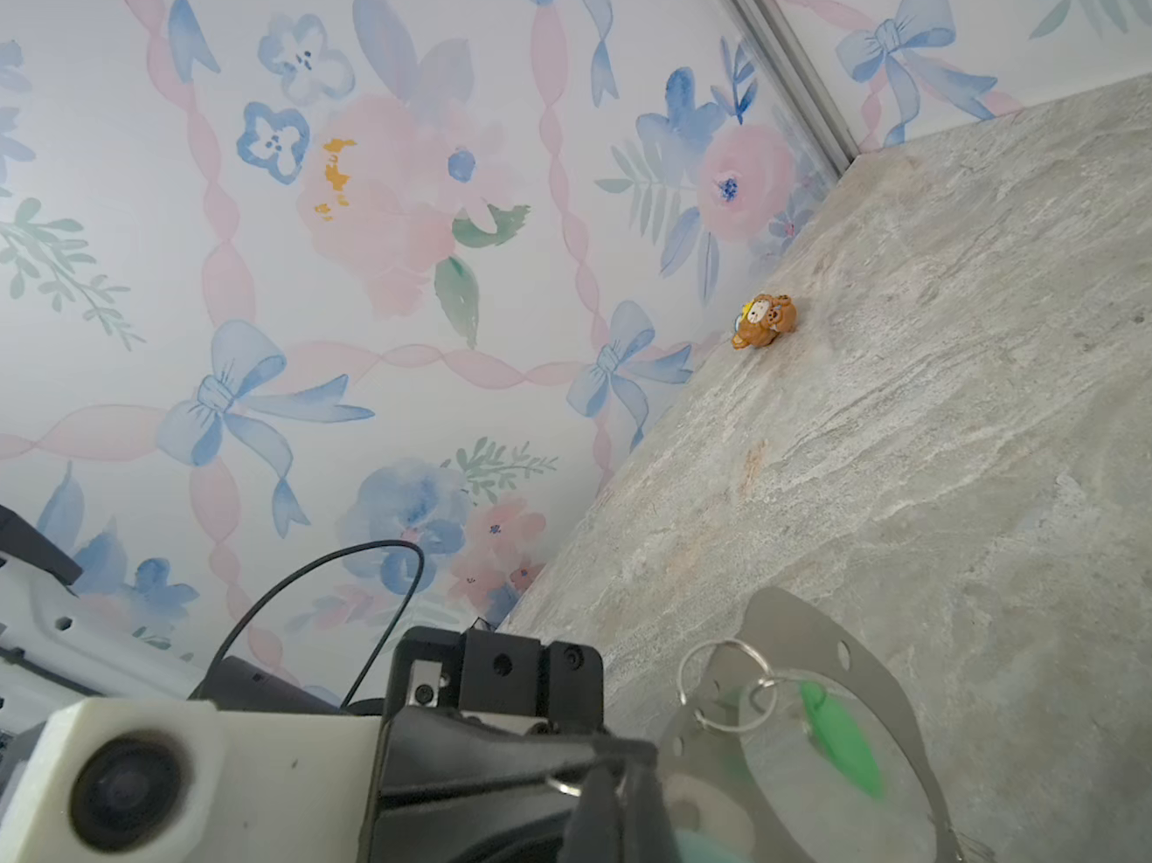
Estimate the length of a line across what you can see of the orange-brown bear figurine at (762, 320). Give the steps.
True span ≈ 6.9 cm
Opposite edges: (732, 337), (792, 305)
Span in pixels = sqrt((792 - 732)^2 + (337 - 305)^2) = 68 px
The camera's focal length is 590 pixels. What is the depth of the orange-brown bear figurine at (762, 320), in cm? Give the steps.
Depth = focal length * true span / span in pixels = 590 * 6.9 / 68 = 59.9 cm
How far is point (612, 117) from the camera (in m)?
0.668
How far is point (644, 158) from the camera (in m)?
0.694
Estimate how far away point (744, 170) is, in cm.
74.8
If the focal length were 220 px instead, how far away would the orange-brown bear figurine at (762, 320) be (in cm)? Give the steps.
Depth = focal length * true span / span in pixels = 220 * 6.9 / 68 = 22.3 cm
